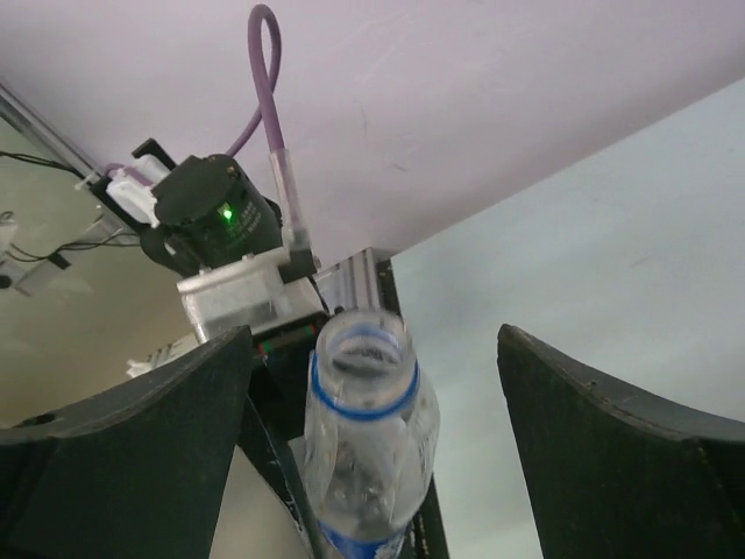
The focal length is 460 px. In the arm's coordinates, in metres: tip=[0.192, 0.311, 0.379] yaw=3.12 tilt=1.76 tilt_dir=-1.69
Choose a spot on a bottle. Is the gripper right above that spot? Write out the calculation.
Bottle: at (370, 410)
Spot straight below the gripper: below the picture
Offset right in the picture ≈ -0.003 m
Offset up in the picture ≈ -0.025 m (measured parallel to the ground, though from here the point appears above the landing spot)
Picture right, in the arm's axes = (cos(yaw), sin(yaw)) = (cos(3.12), sin(3.12)) = (-1.000, 0.022)
Picture up, in the arm's axes = (-sin(yaw), cos(yaw)) = (-0.022, -1.000)
Move = offset right * picture right + offset up * picture up = -0.003 * (-1.000, 0.022) + (-0.025) * (-0.022, -1.000) = (0.004, 0.025) m
Target = tip + move = (0.192, 0.311) + (0.004, 0.025) = (0.196, 0.336) m
Distance to move = sqrt(0.004^2 + 0.025^2) = 0.025 m
Lined up (within 0.02 m)? 0.025 >= 0.02, so no
